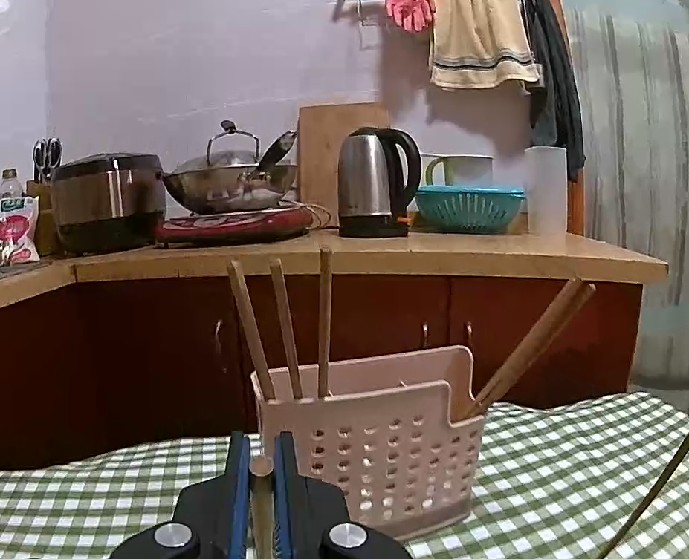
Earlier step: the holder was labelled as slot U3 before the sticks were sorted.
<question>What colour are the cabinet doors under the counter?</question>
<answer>Dark red</answer>
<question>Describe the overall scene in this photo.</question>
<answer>A gripper holds a thin wooden stick near a perforated holder with several sticks in it, on a table with a checked cloth. Behind it is a kitchen counter with dark red cabinets, holding a rice cooker, a wok, an electric kettle and a basket. Cloths and a pair of gloves hang on the wall above.</answer>
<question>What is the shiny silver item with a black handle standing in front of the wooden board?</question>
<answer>An electric kettle</answer>
<question>Does the gap between the lens and the spot at (380, 445) exceed 17 in?</question>
<answer>nope</answer>
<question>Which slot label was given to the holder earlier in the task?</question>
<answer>The holder was labelled as slot U3.</answer>
<question>Is the spot at (241, 60) or is the green checked tablecloth at pixel (2, 545) the farther one from the camera? Reply in plain English.</question>
<answer>The spot at (241, 60) is farther.</answer>
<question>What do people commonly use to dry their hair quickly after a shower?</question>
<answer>A hair dryer</answer>
<question>Am I right that the spot at (149, 134) is closer to the camera than the pink perforated utensil holder at pixel (380, 448), or not?</question>
<answer>nope</answer>
